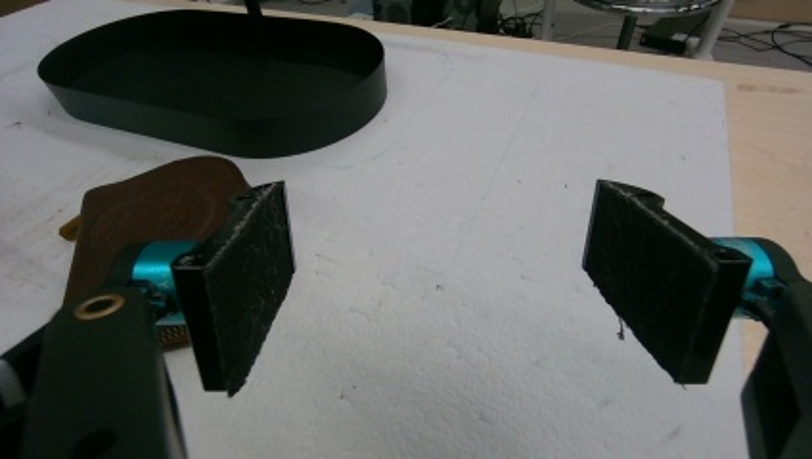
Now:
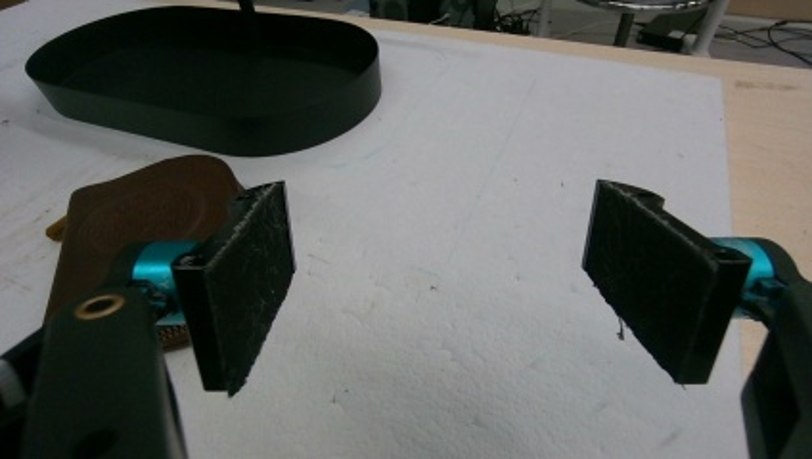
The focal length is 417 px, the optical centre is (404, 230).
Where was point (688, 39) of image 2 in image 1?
[691, 42]
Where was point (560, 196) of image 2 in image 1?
[563, 197]
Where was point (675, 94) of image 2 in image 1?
[677, 97]
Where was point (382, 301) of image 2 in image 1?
[388, 300]
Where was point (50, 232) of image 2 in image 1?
[63, 231]
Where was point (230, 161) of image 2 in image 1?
[240, 163]
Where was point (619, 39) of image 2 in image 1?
[622, 42]
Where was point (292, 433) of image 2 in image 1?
[301, 428]
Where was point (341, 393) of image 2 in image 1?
[349, 389]
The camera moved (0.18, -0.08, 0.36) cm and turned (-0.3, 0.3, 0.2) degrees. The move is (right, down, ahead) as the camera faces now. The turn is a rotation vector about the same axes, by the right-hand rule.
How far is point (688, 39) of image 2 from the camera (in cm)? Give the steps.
Match in image 1: (691, 42)
Lens distortion: small
Without the rotation = (691, 42) rotated by (0.3, -0.3, -0.2) degrees = (688, 39)
Shift in x = 688 - 688 = 0 px, too small to triangulate
Depth: about 155.8 cm
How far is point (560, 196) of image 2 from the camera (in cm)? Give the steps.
Match in image 1: (563, 197)
Lens distortion: small
Without the rotation = (563, 197) rotated by (0.3, -0.3, -0.2) degrees = (560, 194)
Shift in y = 194 - 196 = -2 px, too small to triangulate
Depth: about 22.0 cm
